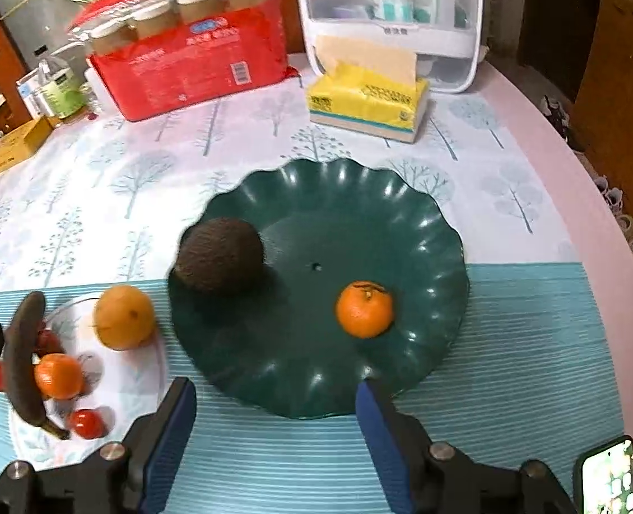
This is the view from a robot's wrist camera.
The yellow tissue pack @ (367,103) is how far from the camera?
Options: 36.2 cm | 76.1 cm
36.2 cm
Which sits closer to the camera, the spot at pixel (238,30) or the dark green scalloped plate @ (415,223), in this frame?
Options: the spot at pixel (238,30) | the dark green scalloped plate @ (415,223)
the dark green scalloped plate @ (415,223)
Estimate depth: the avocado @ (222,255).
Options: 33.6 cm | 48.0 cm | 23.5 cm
23.5 cm
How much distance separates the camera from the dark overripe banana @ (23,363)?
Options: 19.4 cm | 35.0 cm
19.4 cm
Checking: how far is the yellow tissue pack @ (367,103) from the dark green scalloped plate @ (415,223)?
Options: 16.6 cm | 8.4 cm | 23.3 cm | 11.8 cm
16.6 cm
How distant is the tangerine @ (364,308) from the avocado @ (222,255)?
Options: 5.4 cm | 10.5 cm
10.5 cm
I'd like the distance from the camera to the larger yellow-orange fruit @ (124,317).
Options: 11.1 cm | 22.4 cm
22.4 cm
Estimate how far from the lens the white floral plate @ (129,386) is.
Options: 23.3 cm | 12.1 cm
23.3 cm
